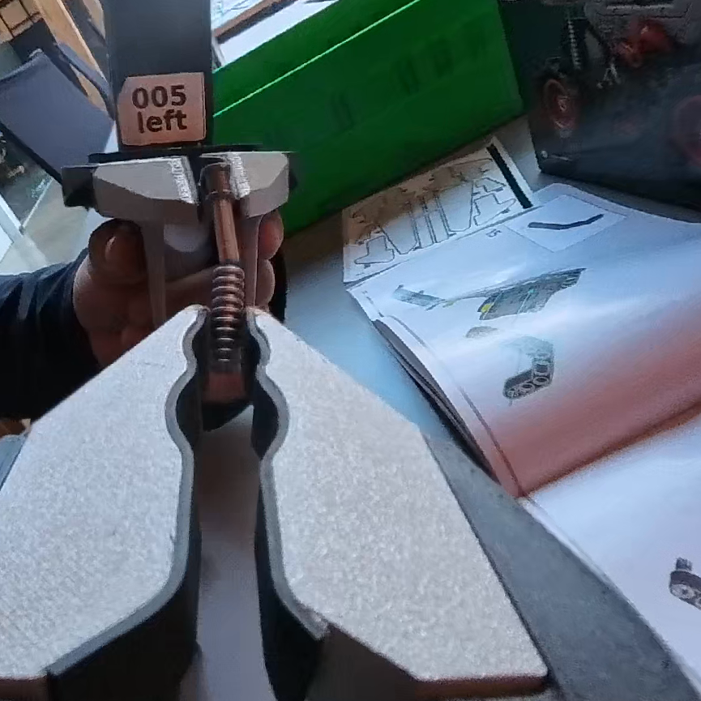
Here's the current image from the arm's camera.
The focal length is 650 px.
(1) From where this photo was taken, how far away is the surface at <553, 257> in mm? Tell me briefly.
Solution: 327 mm from the camera.
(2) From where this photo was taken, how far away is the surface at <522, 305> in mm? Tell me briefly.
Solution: 262 mm from the camera.
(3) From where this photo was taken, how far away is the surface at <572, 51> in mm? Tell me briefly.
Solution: 328 mm from the camera.
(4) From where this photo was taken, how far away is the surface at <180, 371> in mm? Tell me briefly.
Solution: 107 mm from the camera.
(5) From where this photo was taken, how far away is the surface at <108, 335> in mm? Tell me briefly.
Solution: 292 mm from the camera.
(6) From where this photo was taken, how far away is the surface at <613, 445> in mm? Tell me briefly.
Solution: 223 mm from the camera.
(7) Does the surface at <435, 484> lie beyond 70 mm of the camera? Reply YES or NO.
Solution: YES
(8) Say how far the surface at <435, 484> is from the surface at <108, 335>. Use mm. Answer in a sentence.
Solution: I'd say 239 mm.
